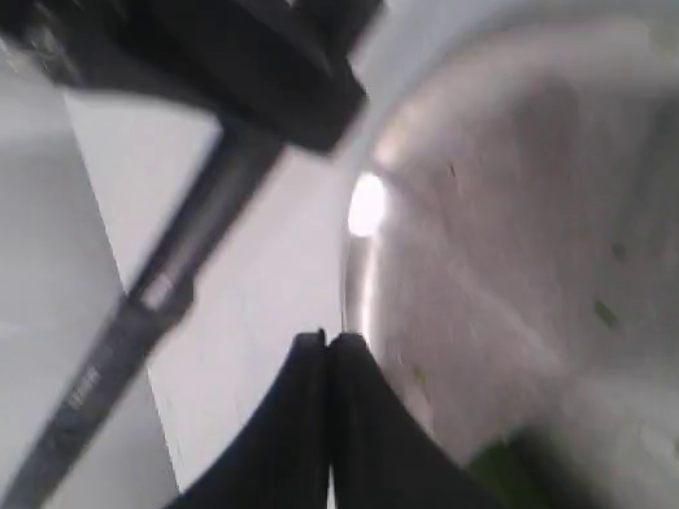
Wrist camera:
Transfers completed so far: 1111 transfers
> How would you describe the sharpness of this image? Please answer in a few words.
Blurry and lacking fine detail
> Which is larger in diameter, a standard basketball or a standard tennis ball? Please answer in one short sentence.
A standard basketball is larger in diameter than a standard tennis ball.
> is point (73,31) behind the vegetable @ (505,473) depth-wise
No.
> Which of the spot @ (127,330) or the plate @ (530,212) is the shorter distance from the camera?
Measured from the camera, the closer of the spot @ (127,330) and the plate @ (530,212) is the spot @ (127,330).
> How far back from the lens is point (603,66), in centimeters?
Point (603,66) has a depth from the camera of 21.9cm.
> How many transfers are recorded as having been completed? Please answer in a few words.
1111 transfers
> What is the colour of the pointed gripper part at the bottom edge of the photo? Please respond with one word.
Black
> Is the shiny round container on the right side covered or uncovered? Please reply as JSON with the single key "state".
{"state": "uncovered"}
